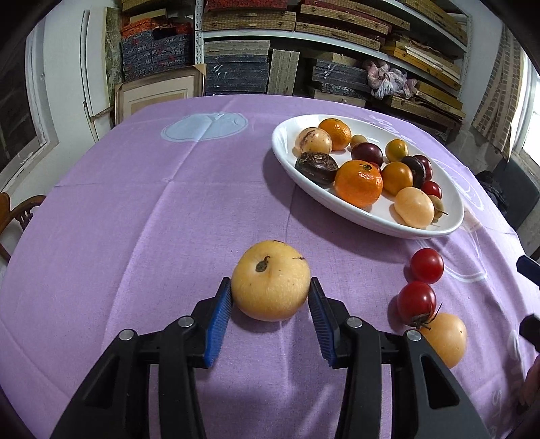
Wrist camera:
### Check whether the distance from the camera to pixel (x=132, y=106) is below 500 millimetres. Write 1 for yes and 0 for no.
0

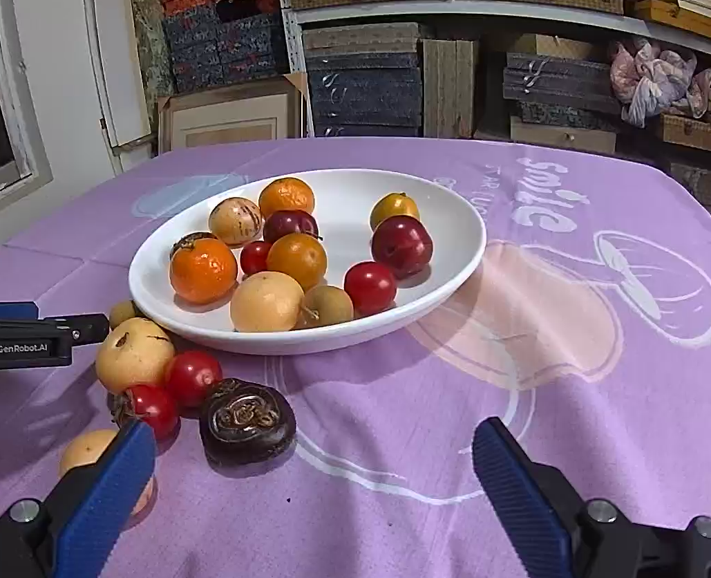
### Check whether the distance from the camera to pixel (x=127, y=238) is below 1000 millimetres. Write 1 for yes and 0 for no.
1

